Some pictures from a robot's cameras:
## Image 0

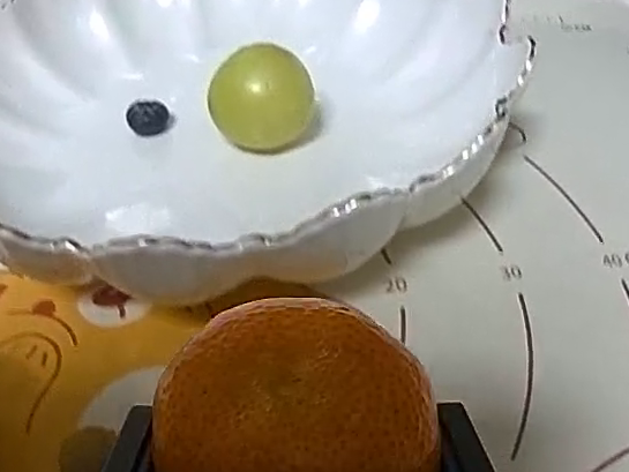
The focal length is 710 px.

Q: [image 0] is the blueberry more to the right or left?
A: left
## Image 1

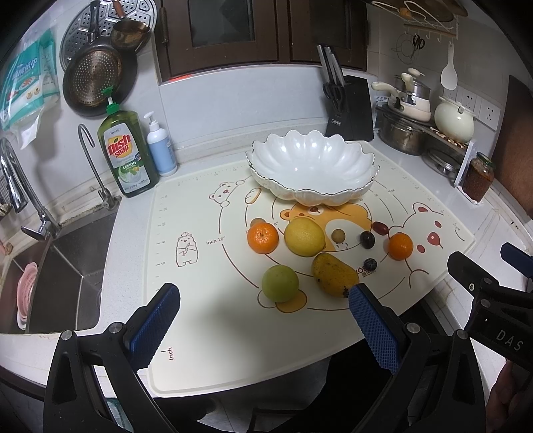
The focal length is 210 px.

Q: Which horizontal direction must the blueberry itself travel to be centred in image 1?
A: left
